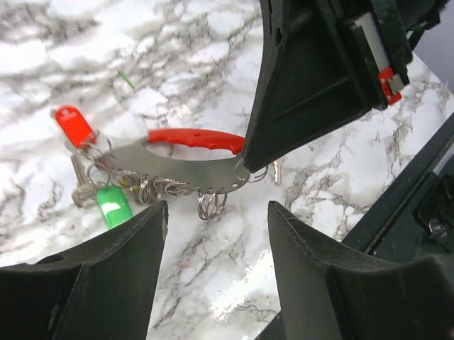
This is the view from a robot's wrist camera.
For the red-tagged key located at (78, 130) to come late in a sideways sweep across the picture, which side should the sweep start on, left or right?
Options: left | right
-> right
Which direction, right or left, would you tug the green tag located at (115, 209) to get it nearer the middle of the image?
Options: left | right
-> right
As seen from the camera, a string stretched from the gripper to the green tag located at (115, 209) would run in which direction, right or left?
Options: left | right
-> left
